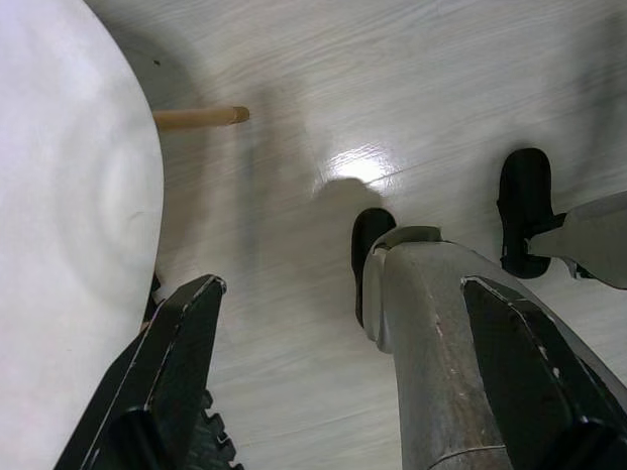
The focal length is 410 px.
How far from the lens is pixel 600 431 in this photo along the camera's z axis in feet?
0.214

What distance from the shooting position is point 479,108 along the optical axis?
62.0cm

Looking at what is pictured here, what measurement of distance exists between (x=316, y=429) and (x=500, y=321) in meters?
0.743

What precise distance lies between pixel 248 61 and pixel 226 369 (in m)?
0.524

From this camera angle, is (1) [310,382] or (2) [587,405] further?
(1) [310,382]

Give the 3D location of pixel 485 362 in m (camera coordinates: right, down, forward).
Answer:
(0.042, 0.031, 0.100)

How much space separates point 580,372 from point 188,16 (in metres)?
0.699

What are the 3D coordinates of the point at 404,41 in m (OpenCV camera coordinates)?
(0.135, -0.287, 0.608)

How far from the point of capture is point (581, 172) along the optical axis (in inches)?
24.83

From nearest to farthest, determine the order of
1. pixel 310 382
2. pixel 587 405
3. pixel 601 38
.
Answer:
1. pixel 587 405
2. pixel 601 38
3. pixel 310 382

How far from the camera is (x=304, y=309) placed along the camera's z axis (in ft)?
2.305

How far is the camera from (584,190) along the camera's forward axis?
0.636m

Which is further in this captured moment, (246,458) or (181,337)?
(246,458)

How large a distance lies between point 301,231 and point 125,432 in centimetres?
61.2

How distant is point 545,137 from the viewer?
0.624m

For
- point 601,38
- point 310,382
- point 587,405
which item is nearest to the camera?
point 587,405

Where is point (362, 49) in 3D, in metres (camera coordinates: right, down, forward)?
(0.074, -0.278, 0.615)

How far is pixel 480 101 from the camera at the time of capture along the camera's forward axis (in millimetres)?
617

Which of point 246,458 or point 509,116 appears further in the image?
point 246,458

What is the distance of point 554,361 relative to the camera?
7.4 centimetres

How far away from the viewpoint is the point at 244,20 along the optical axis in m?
0.618

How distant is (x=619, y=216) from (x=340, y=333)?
443 mm
